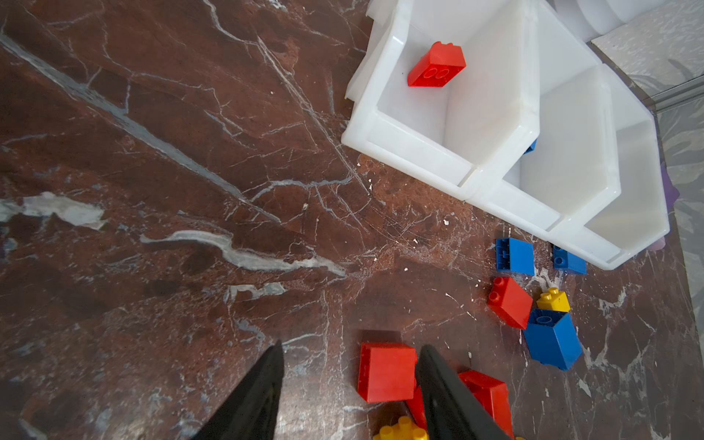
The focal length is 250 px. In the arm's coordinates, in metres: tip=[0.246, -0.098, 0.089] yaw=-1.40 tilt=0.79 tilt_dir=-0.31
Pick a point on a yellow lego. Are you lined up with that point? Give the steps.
Yellow lego: at (553, 300)
Going straight down, the gripper lands at: (296, 325)
Error right in the image ≈ 0.275 m
Error up in the image ≈ 0.004 m
Image right, in the arm's axes = (cos(yaw), sin(yaw)) = (cos(-1.40), sin(-1.40)) = (0.170, -0.985)
Image up, in the arm's axes = (-sin(yaw), cos(yaw)) = (0.985, 0.170)
Move = error right * image right + error up * image up = 0.275 * (0.170, -0.985) + 0.004 * (0.985, 0.170) = (0.051, -0.270) m
New position = tip + move = (0.246, -0.098) + (0.051, -0.270) = (0.297, -0.368) m
Length of the move = sqrt(0.051^2 + (-0.270)^2) = 0.275 m
Lined up (within 0.02 m)? 0.275 >= 0.02, so no
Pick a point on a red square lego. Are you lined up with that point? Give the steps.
Red square lego: at (387, 361)
Going straight down, the gripper lands at: (296, 325)
Error right in the image ≈ 0.062 m
Error up in the image ≈ -0.025 m
Image right, in the arm's axes = (cos(yaw), sin(yaw)) = (cos(-1.40), sin(-1.40)) = (0.170, -0.985)
Image up, in the arm's axes = (-sin(yaw), cos(yaw)) = (0.985, 0.170)
Move = error right * image right + error up * image up = 0.062 * (0.170, -0.985) + (-0.025) * (0.985, 0.170) = (-0.014, -0.065) m
New position = tip + move = (0.246, -0.098) + (-0.014, -0.065) = (0.232, -0.163) m
Length of the move = sqrt((-0.014)^2 + (-0.065)^2) = 0.066 m
Lined up (within 0.02 m)? 0.066 >= 0.02, so no
